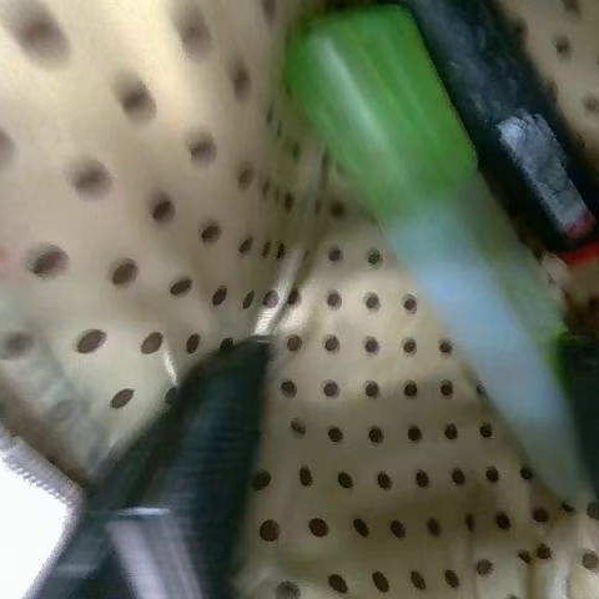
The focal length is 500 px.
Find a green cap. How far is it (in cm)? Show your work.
Position in the image: (361, 77)
Opposite edges: (322, 136), (440, 81)
Size in the image = √((440 − 322)² + (136 − 81)²) = 130 px
Actual size ≈ 2.5 cm
Depth = focal length × actual size ÷ size in the image = 500 × 2.5 ÷ 130 = 9.6 cm
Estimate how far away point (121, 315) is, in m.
0.077
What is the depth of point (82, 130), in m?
0.066
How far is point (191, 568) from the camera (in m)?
0.064
